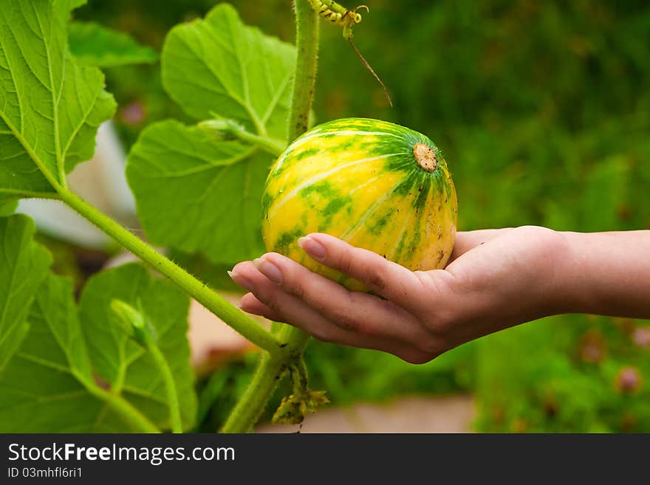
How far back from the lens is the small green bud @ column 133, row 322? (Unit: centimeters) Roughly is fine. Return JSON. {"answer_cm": 70}
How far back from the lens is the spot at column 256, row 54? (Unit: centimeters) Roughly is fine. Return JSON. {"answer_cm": 83}
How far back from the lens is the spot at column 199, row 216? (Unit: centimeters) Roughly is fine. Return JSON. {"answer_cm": 82}
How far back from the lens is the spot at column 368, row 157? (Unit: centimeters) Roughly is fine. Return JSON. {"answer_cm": 63}
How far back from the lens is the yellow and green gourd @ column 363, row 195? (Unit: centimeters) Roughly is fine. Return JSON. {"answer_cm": 62}
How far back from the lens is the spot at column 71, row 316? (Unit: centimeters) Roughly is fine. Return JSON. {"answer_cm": 80}
